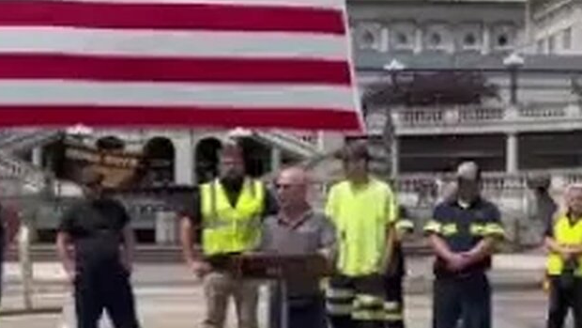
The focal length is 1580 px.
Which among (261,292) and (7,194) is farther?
(7,194)

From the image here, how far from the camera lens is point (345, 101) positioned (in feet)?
38.3

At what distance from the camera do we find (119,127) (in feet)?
37.9

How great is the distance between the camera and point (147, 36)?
37.0 feet

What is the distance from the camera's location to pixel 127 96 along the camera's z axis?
1125 centimetres

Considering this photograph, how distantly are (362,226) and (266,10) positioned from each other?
1.71 m

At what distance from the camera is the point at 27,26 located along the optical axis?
436 inches

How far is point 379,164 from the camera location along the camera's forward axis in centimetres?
2950

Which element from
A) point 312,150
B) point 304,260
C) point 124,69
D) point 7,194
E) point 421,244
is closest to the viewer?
point 304,260

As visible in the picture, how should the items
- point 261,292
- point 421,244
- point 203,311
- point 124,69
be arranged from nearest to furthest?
1. point 124,69
2. point 261,292
3. point 203,311
4. point 421,244

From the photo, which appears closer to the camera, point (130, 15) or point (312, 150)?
point (130, 15)

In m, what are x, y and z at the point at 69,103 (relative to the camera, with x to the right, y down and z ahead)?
(-1.56, -0.42, 11.18)

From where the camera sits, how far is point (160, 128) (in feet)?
37.9

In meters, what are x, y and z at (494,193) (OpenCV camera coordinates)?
(7.70, 1.10, 59.85)

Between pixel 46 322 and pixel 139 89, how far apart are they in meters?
7.93

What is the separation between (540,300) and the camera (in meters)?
22.9

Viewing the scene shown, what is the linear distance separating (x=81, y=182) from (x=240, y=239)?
199 centimetres

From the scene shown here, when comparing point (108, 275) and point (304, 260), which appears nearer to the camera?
point (304, 260)

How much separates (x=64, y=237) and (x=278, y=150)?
218ft

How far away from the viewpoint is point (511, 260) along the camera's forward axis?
35.5 meters

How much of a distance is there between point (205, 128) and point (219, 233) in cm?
78

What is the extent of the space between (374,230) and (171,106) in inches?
66.7

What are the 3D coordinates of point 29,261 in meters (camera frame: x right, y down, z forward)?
(-3.77, 1.41, 22.77)
